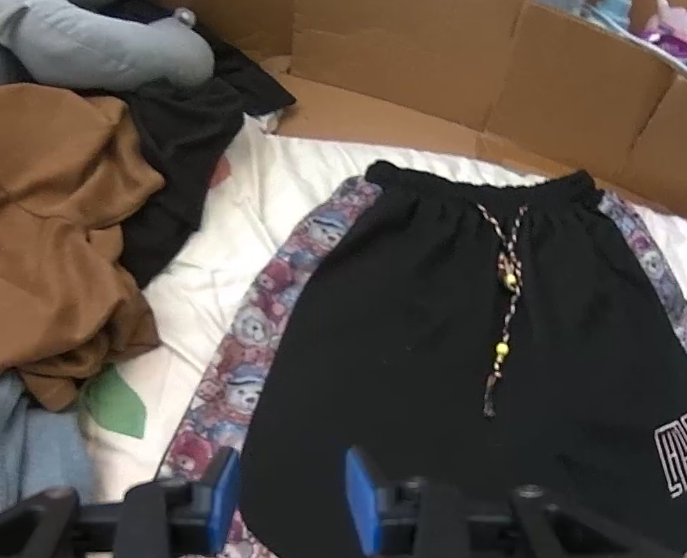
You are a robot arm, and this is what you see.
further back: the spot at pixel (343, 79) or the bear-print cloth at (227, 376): The spot at pixel (343, 79)
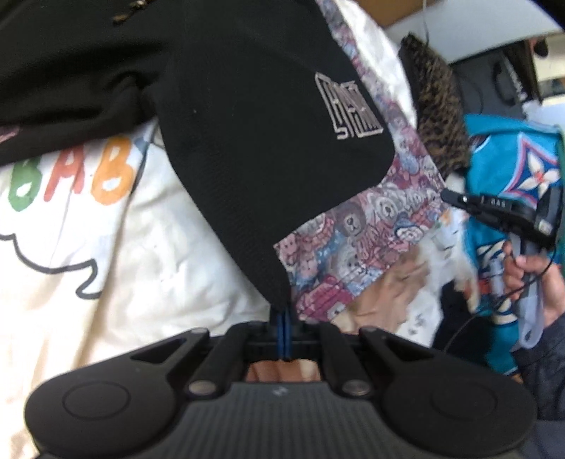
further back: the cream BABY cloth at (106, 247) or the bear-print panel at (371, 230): The bear-print panel
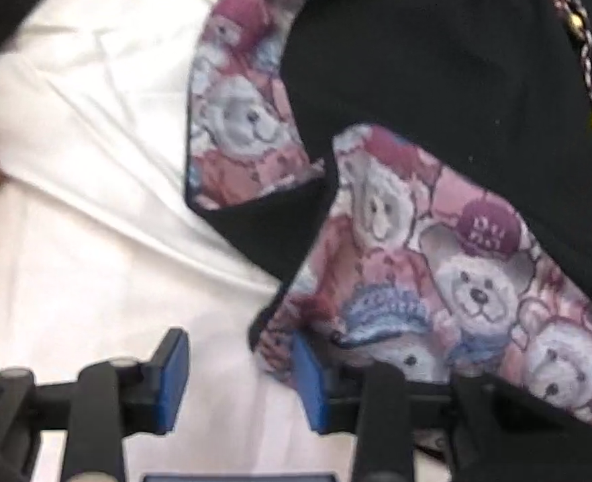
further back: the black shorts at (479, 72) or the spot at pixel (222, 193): The black shorts at (479, 72)
